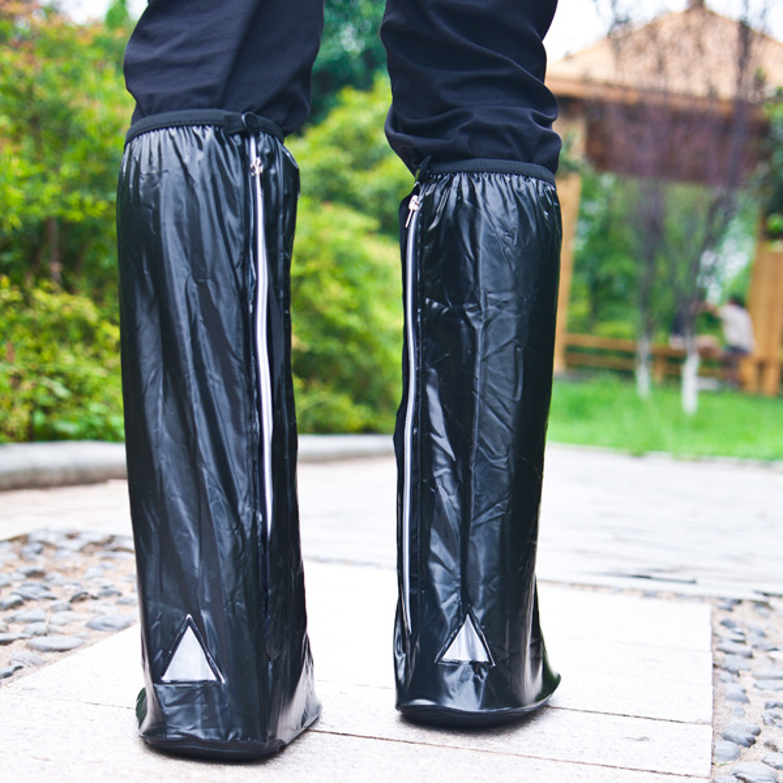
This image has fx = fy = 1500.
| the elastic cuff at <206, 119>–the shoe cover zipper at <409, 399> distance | 25 cm |
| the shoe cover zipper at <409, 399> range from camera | 109 cm |
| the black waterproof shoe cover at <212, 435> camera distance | 103 cm |
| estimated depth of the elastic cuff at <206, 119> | 103 cm |
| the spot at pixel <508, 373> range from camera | 108 cm |
